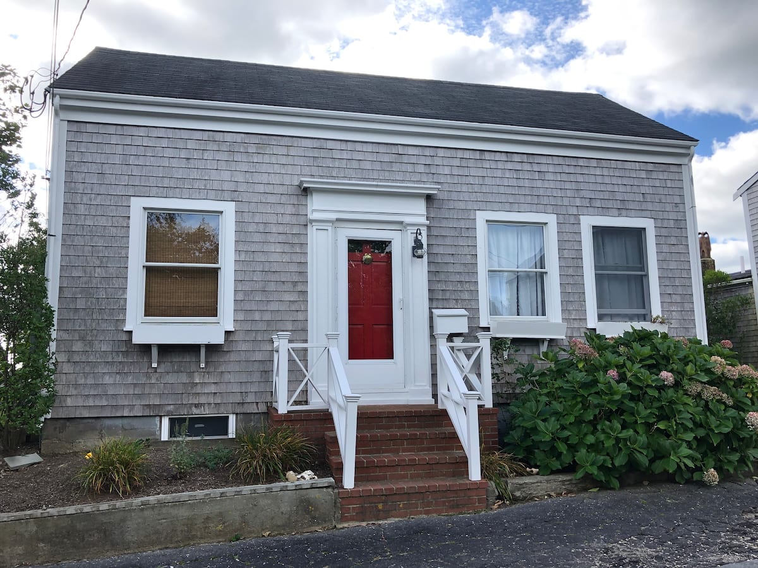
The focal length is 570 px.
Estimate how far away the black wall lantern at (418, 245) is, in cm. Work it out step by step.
Edge pixels: (417, 228), (419, 258)
Actual span ≈ 34.3 cm
Span in the image = √((419 - 417)² + (258 - 228)²) = 30 px
Distance from the camera = focal length · actual span / span in the image = 570 · 34.3 / 30 = 651.7 cm
